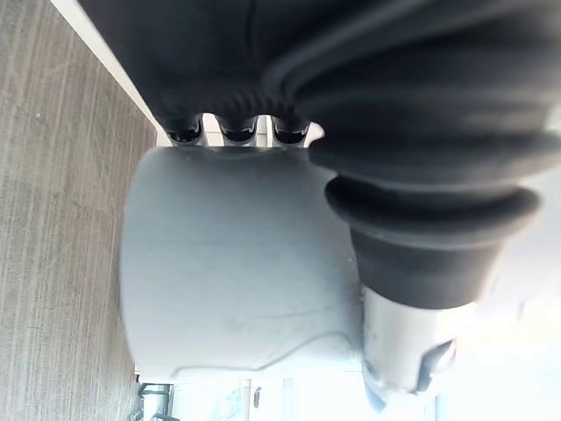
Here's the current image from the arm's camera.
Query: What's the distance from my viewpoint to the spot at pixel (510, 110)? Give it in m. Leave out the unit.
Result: 0.046
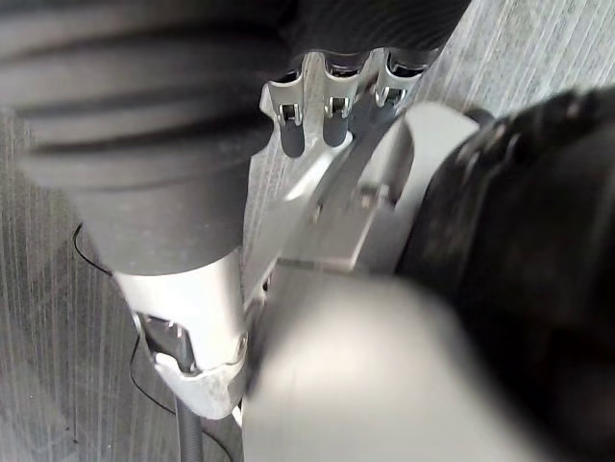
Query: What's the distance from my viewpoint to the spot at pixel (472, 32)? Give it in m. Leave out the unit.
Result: 0.502
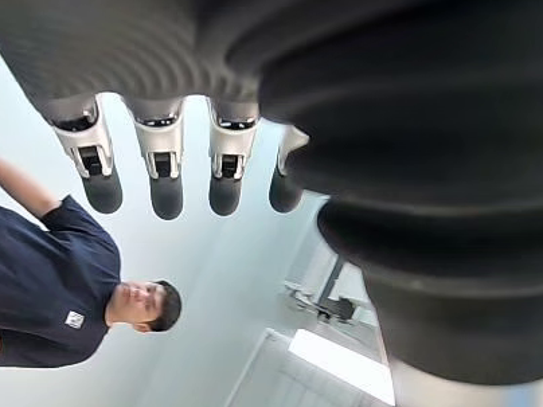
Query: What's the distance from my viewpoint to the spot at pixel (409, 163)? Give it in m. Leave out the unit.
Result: 0.063
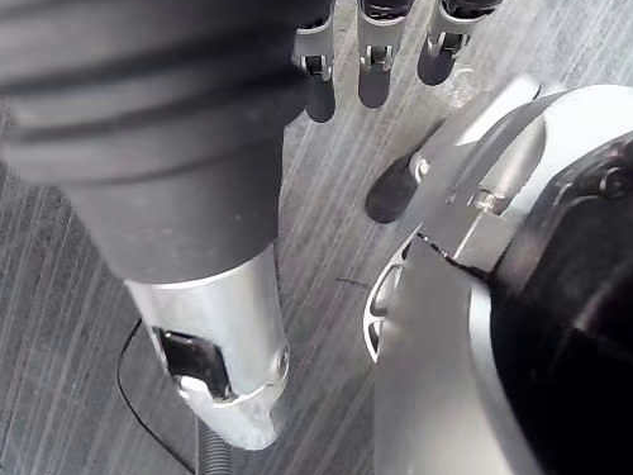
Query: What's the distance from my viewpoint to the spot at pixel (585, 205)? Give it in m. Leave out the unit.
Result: 0.083
